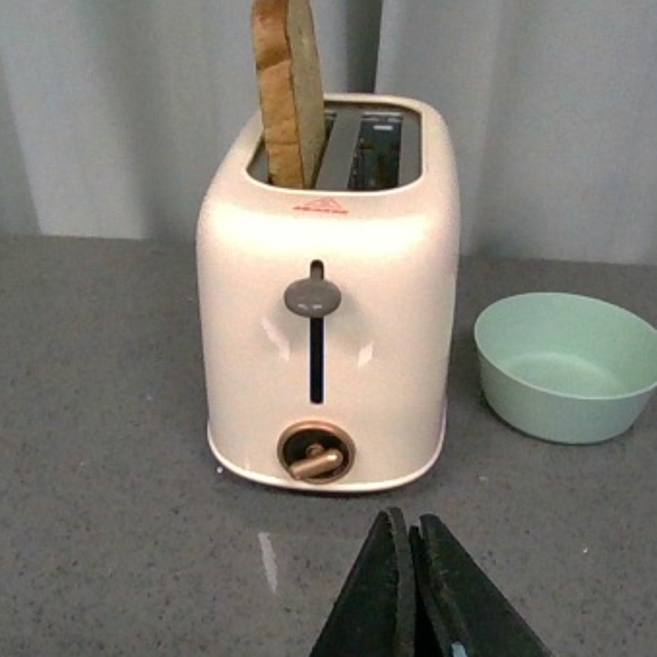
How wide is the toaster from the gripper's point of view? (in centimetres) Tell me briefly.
Probably around 12.0 cm.
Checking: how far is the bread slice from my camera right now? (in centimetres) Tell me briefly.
Estimated at 36.4 cm.
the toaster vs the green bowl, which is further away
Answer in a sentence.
The green bowl is the farther one.
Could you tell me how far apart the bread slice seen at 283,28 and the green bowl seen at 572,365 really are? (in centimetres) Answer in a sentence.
They're about 29.9 cm apart.
